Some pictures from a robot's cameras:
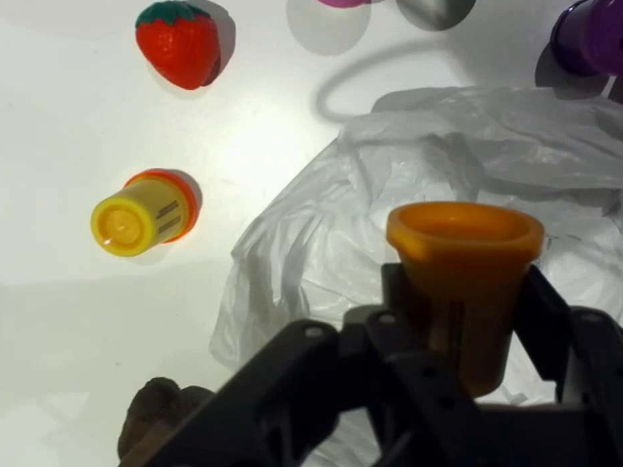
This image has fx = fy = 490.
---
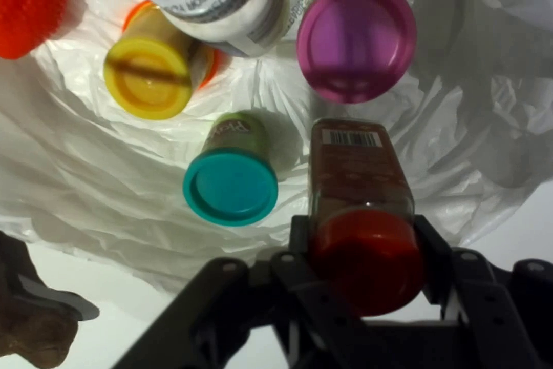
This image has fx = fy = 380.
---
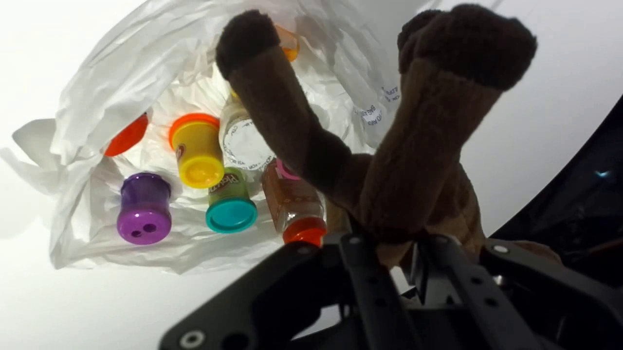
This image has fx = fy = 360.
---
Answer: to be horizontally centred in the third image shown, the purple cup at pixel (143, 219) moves right.
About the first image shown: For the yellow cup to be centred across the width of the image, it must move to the right.
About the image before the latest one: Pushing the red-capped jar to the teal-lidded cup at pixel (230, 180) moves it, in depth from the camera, farther
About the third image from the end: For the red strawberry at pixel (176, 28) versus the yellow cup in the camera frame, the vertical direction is up.
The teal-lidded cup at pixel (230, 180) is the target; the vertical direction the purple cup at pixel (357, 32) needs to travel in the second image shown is down.
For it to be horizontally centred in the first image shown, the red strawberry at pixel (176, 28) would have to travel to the right.
